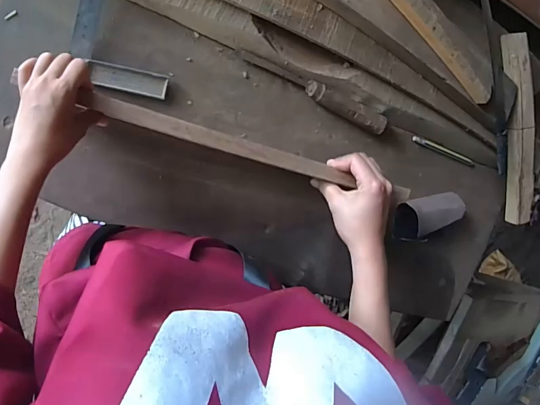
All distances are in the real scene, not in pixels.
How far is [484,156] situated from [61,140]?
2.021 feet

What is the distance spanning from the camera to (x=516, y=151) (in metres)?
0.590

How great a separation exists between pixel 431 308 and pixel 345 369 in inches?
19.34

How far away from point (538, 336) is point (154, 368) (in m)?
1.356

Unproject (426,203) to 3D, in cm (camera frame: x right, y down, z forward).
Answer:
(23.3, 0.7, 59.1)

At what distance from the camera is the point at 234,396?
0.699 ft

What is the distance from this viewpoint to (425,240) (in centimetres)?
62.3

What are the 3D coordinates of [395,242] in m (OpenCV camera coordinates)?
(0.189, 0.064, 0.610)

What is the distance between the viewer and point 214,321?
0.809 ft

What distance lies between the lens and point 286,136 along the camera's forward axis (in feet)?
1.701

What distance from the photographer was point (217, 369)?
21.5 cm

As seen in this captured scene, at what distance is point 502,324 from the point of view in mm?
1095

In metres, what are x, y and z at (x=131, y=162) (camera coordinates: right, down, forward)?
(-0.164, -0.044, 0.475)

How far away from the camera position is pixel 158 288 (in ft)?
0.848

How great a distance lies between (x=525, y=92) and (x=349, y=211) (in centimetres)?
37.8

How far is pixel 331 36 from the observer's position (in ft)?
1.538
